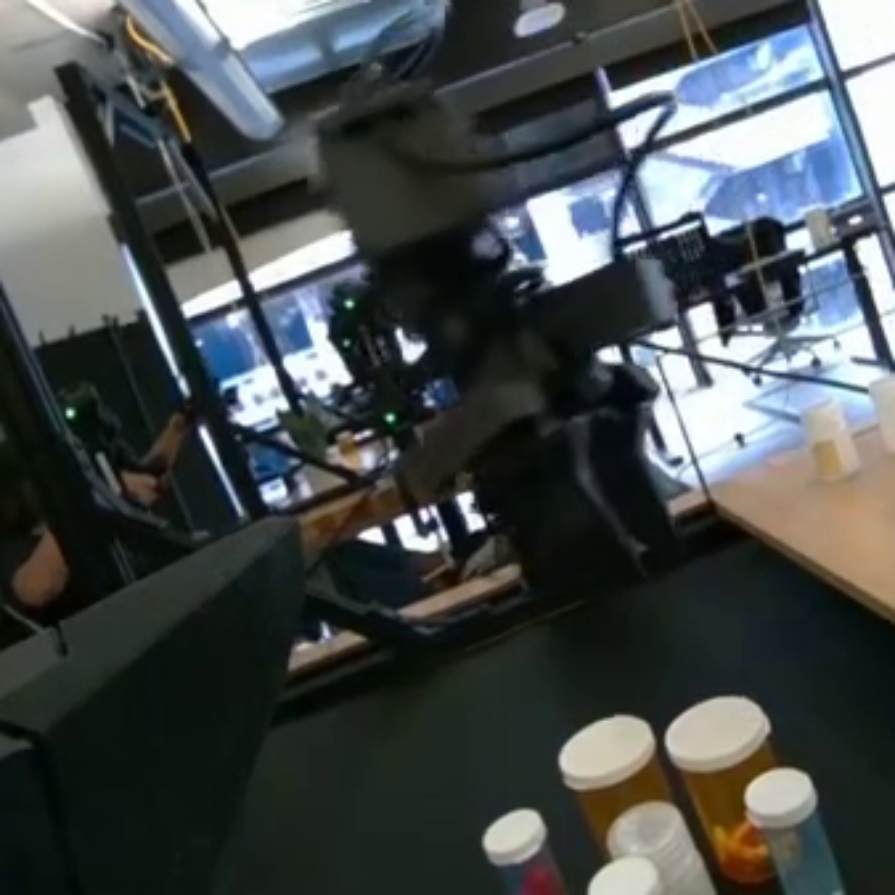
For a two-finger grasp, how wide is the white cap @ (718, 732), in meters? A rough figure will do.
0.04 m

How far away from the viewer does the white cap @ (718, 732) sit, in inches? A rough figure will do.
15 in

